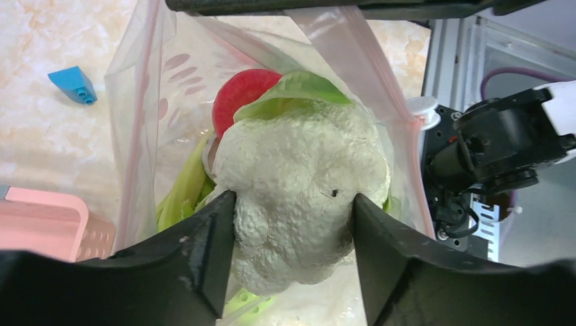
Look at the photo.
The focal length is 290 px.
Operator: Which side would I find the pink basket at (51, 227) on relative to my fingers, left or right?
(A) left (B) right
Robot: (A) left
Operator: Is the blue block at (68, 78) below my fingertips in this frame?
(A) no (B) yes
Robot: (A) no
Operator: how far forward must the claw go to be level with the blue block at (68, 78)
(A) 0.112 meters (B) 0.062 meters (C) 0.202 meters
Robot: (C) 0.202 meters
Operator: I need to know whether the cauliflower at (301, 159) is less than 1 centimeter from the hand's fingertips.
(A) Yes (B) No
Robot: (B) No
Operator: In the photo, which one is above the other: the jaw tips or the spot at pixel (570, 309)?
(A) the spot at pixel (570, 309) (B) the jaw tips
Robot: (B) the jaw tips
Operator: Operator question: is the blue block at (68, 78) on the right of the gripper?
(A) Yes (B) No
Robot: (B) No
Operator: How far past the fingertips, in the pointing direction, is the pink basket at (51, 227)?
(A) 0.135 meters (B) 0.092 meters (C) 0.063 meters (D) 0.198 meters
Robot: (C) 0.063 meters
